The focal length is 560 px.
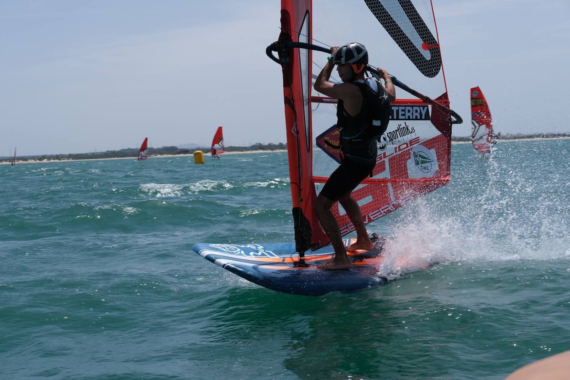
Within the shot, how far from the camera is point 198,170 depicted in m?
31.6

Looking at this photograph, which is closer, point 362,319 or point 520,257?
point 362,319

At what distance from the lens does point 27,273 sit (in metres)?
6.13

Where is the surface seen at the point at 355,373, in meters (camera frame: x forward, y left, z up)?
(3.30, -0.42, -1.08)

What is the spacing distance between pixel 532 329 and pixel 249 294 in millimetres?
2461

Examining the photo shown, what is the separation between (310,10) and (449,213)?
17.8ft

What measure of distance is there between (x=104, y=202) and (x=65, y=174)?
19.8 meters

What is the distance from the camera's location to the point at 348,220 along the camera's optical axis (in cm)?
553

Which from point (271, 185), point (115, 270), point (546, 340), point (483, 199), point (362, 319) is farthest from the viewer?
point (271, 185)

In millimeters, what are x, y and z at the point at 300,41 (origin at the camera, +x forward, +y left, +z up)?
(4863, -134, 1289)

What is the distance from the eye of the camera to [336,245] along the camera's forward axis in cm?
498

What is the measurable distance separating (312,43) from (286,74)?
38cm

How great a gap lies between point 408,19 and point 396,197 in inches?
66.1

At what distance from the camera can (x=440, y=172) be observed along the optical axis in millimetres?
5484

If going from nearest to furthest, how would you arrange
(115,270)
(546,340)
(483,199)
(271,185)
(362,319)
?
(546,340) < (362,319) < (115,270) < (483,199) < (271,185)

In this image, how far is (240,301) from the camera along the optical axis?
5.00m

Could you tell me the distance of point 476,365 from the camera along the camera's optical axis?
3.27m

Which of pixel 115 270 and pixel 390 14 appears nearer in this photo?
pixel 390 14

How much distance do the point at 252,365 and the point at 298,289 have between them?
1.23 metres

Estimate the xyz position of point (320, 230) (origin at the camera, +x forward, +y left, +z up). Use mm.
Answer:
(5332, -340, -388)

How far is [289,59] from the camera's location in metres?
4.68

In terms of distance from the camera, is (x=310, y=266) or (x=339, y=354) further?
(x=310, y=266)

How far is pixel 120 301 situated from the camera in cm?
508
